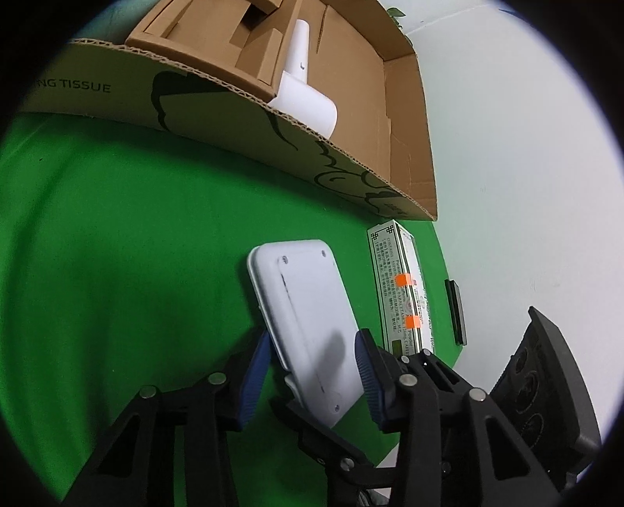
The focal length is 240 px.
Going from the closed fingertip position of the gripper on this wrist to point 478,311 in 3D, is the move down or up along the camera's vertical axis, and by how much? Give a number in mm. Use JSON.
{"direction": "down", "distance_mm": 74}

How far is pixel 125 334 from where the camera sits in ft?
0.246

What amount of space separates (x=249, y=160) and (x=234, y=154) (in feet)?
0.041

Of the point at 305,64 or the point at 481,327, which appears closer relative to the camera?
the point at 305,64

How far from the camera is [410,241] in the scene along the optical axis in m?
0.247

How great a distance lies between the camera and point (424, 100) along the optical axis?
264 mm

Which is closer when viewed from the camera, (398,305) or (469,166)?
(398,305)

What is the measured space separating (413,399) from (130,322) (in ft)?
0.369

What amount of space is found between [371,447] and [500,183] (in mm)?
675

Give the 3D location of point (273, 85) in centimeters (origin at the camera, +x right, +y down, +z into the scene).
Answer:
(-1.8, -8.4, 8.3)

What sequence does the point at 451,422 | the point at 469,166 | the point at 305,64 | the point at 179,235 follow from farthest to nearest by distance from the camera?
the point at 469,166, the point at 305,64, the point at 179,235, the point at 451,422

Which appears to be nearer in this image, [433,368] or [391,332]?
[433,368]

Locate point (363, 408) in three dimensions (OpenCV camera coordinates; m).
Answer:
(0.043, 0.120, 0.179)

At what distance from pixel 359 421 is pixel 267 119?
8.82 inches

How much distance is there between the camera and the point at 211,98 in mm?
73

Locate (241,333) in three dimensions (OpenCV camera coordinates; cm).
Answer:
(-3.8, 3.4, 12.0)

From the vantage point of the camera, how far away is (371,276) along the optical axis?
9.11 inches

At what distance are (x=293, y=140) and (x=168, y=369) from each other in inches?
5.10

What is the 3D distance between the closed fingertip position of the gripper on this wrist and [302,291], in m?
0.024

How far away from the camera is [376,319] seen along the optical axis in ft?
0.714

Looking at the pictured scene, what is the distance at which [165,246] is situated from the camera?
97 millimetres

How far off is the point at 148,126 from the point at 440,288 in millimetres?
537

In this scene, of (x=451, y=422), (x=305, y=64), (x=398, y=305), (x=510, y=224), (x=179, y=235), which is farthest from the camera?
(x=510, y=224)

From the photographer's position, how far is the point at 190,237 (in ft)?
0.354

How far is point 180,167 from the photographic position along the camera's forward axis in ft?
0.353

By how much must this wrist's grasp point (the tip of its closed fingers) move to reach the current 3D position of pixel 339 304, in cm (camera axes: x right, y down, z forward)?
(1.7, -1.3, 1.9)

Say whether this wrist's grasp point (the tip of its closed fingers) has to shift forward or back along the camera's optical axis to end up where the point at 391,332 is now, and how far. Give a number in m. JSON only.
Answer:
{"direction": "forward", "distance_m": 0.080}
